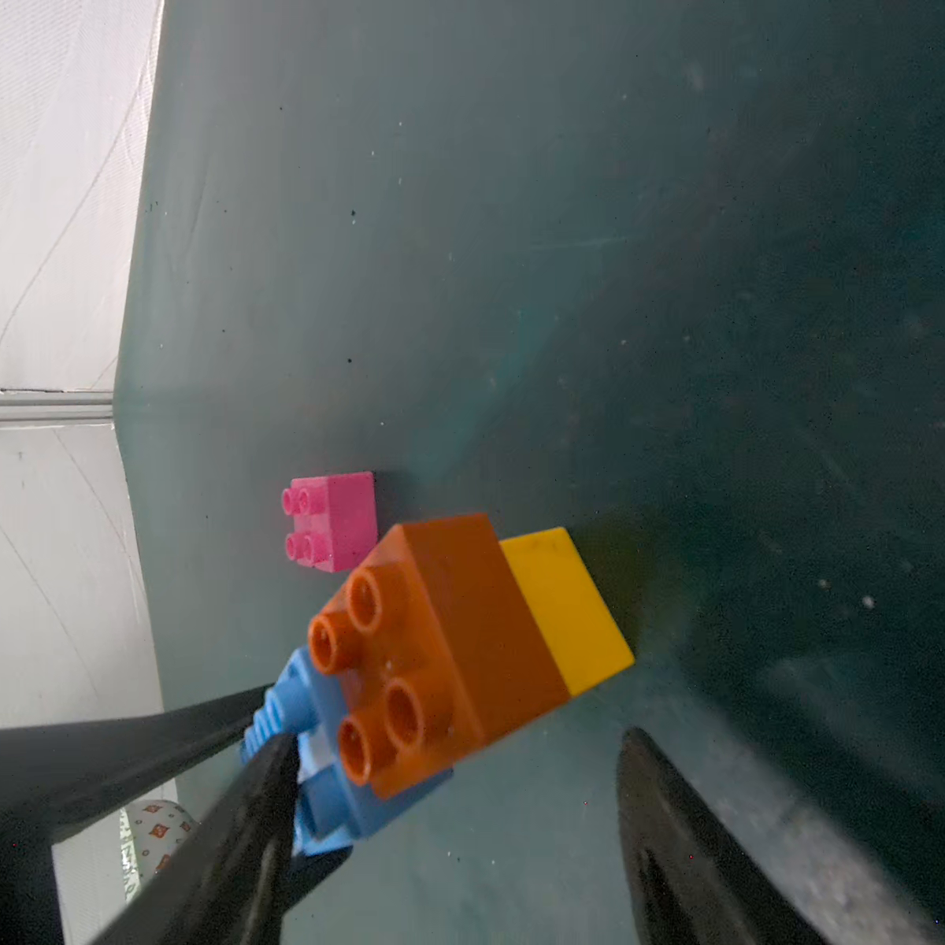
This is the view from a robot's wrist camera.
After trading the spots of the yellow lego brick located at <573, 618> and the orange brick located at <426, 638>, which way would the orange brick located at <426, 638> have moved in the picture, left or right?
a: right b: left

a

From the camera's view, which side of the yellow lego brick located at <573, 618> should I push, left or right, to slide it away from the pink brick located at <331, 503>?
a: right b: left

b

If a lamp at the camera lit two equally pale objects, which would get more light, the pink brick located at <331, 503> or the orange brick located at <426, 638>?
a: the orange brick b: the pink brick

a

A gripper starting at the camera moves straight at a fixed speed. Which of the pink brick located at <331, 503> or the orange brick located at <426, 638> takes less time to reach?
a: the orange brick b: the pink brick

a

